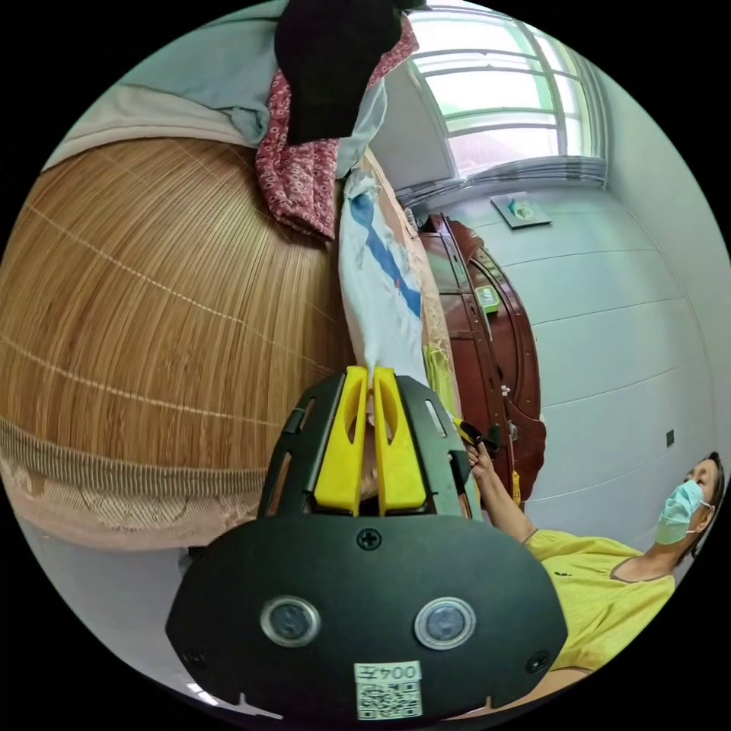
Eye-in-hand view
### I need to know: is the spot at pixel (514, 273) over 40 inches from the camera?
yep

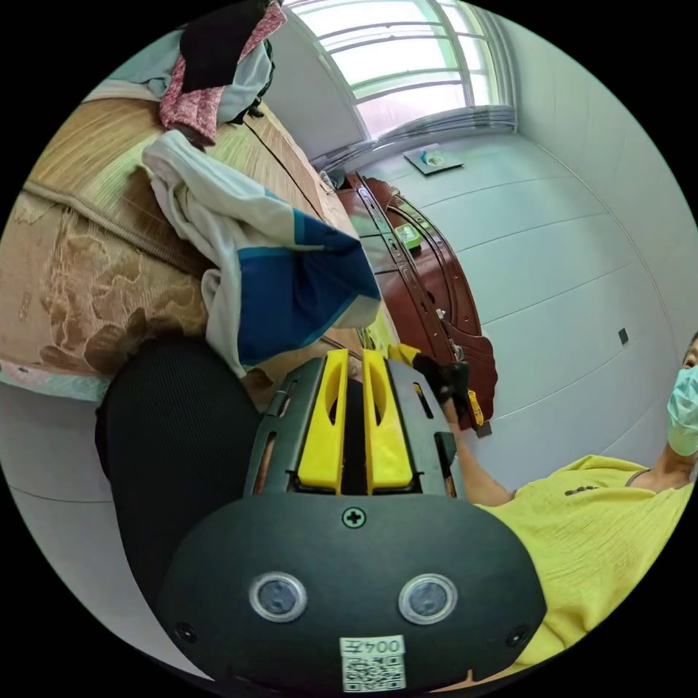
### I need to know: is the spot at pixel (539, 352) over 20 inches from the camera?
yep

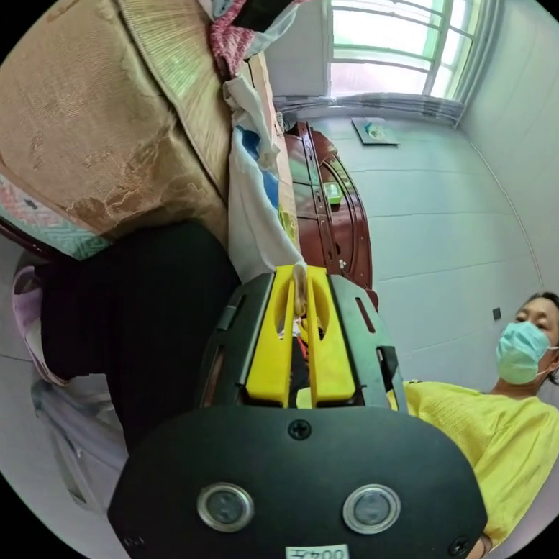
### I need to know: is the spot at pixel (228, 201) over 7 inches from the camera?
yep

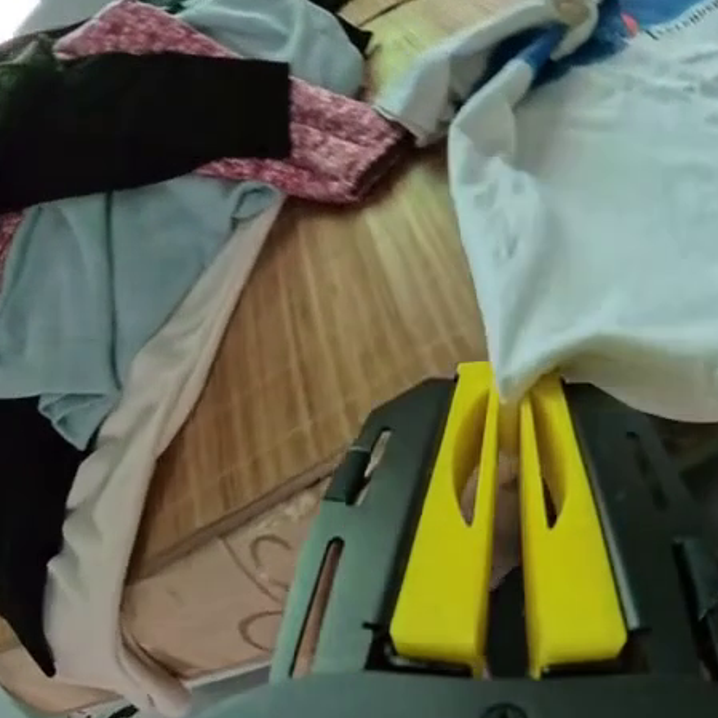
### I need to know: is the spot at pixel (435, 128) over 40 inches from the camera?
nope

